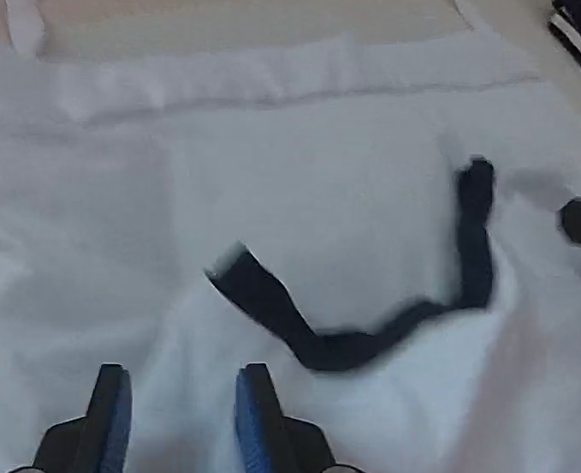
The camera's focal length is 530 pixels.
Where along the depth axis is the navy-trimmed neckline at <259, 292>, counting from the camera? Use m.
Its depth is about 0.171 metres.
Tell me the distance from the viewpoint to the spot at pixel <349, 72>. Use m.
Maybe 0.277 metres.
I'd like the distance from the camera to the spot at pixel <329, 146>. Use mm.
Looks like 237 millimetres.
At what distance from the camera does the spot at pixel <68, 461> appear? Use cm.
Approximately 7.6 centimetres.
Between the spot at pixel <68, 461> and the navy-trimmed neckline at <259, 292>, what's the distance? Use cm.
Somewhere around 10.0 centimetres.
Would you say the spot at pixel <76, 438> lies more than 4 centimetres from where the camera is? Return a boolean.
true
